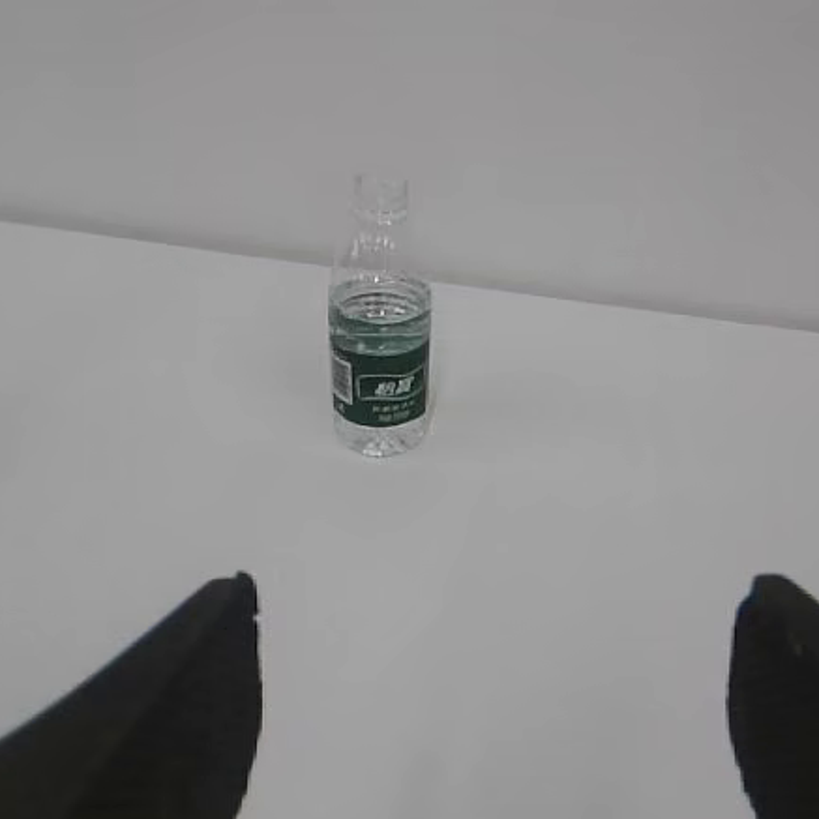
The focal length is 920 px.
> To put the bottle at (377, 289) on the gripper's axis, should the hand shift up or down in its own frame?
down
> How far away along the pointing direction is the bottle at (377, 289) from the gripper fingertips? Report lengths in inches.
around 15.7 in
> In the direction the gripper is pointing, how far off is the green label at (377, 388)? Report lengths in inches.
around 15.7 in
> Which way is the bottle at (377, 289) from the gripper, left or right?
left
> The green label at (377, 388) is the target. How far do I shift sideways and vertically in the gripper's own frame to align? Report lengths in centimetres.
left 6.0 cm, down 13.5 cm
